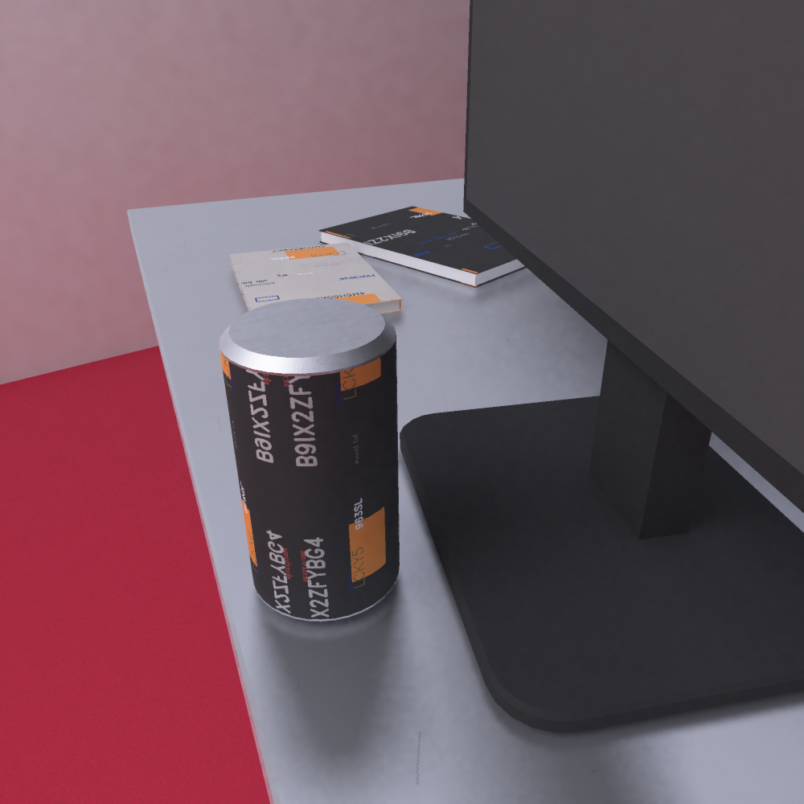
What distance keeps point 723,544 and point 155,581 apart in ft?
4.741

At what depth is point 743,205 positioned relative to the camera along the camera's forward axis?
0.713 feet

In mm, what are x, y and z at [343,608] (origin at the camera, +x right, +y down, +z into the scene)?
(-24, 85, 292)

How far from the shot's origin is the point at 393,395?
270 mm

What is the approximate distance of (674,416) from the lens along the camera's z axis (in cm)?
29.7

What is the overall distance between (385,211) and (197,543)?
1.045 metres

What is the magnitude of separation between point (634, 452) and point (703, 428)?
0.032 m

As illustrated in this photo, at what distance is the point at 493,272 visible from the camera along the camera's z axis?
677 millimetres

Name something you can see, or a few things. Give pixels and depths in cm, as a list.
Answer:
- can (316, 453): 25.4 cm

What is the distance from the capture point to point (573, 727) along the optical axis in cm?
24.8

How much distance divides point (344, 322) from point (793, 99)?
157mm

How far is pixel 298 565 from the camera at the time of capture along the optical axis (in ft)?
0.916

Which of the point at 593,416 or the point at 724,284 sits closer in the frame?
the point at 724,284

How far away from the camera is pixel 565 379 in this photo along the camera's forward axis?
493mm

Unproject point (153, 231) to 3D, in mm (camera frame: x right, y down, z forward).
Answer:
(-296, -203, 846)

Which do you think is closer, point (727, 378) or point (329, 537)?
point (727, 378)

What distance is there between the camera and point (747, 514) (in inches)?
13.49
